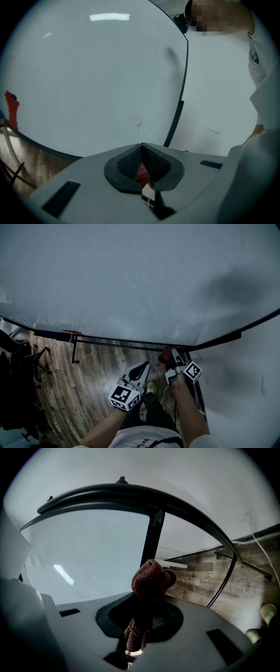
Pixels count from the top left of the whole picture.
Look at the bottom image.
pixel (79, 545) camera depth: 9.0 cm.
camera range to pixel (181, 590): 92.8 cm.
depth order pixel (182, 580) vs pixel (95, 551) - farther: Pixel (182, 580).
pixel (83, 582) depth value: 11.0 cm.
further back: pixel (187, 569) or pixel (86, 580): Pixel (187, 569).
